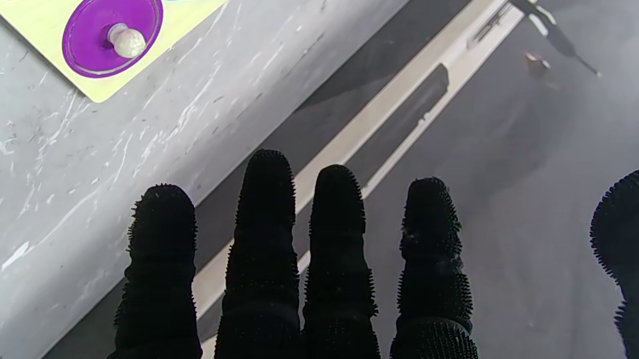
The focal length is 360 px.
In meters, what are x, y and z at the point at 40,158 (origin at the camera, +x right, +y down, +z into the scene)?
(-0.139, -0.011, 0.185)

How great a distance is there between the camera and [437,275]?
0.358 ft

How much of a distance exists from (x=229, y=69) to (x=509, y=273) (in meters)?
0.546

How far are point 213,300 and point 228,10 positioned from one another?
0.354 metres

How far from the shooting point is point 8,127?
0.156 m

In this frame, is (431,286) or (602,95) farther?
(602,95)

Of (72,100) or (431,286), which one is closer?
(431,286)

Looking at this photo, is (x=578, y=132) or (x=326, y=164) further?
(x=578, y=132)

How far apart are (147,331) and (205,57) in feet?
0.654

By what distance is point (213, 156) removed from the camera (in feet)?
1.315

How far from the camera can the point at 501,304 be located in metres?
0.574

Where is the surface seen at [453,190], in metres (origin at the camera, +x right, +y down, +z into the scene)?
(0.224, 0.018, 0.593)

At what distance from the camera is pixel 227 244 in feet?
1.567

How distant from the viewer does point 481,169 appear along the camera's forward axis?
61.4cm

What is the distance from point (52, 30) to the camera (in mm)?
135

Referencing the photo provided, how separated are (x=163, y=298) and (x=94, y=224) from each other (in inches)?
9.25

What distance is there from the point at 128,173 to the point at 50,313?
172mm

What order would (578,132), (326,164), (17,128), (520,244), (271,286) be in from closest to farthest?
1. (271,286)
2. (17,128)
3. (326,164)
4. (520,244)
5. (578,132)

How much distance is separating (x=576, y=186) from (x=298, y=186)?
1.717ft

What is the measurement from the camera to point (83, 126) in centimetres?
19.5

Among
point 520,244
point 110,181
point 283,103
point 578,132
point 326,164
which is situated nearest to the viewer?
point 110,181

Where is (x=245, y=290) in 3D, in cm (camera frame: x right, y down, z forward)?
(-1.9, 2.8, 9.3)

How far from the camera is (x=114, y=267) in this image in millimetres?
389
